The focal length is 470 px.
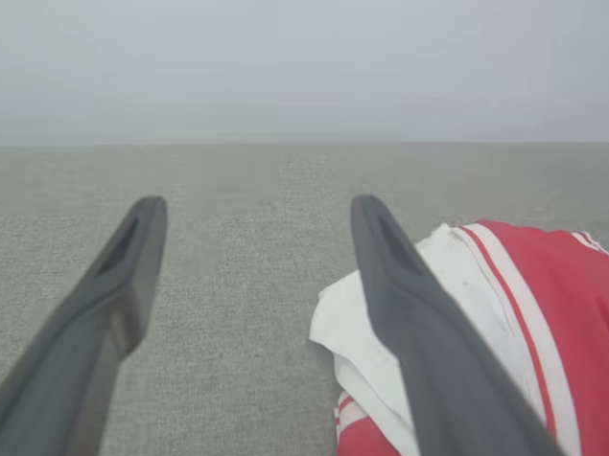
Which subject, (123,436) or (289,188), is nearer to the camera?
(123,436)

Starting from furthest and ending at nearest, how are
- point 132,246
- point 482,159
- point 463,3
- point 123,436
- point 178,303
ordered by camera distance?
1. point 463,3
2. point 482,159
3. point 178,303
4. point 123,436
5. point 132,246

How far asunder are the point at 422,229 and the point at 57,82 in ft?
1.490

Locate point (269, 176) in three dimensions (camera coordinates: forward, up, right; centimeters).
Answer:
(40.0, 4.4, -3.1)

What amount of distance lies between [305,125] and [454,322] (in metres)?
0.578

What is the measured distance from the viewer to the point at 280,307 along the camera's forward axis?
0.920ft

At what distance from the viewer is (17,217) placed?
0.324 meters

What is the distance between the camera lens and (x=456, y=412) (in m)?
0.065

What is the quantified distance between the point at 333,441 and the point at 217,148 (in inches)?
11.25

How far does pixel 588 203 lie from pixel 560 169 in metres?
0.061

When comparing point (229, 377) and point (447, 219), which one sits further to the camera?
point (447, 219)

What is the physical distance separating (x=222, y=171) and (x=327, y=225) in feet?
0.367

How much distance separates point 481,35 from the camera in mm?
604

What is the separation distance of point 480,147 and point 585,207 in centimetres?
11.7

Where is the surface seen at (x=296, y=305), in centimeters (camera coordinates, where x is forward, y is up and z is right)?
(28.3, -4.5, -0.5)

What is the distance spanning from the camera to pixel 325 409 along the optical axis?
0.237 m

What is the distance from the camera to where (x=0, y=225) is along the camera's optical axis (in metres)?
0.315

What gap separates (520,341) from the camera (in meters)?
0.236

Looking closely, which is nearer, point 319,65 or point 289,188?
point 289,188

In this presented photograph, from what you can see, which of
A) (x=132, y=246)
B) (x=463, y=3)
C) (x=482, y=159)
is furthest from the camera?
(x=463, y=3)

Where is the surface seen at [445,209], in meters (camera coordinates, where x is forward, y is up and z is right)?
(0.379, 0.015, 0.110)

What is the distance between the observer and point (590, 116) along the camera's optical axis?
0.718m

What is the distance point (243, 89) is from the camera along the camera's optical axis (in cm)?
58.2
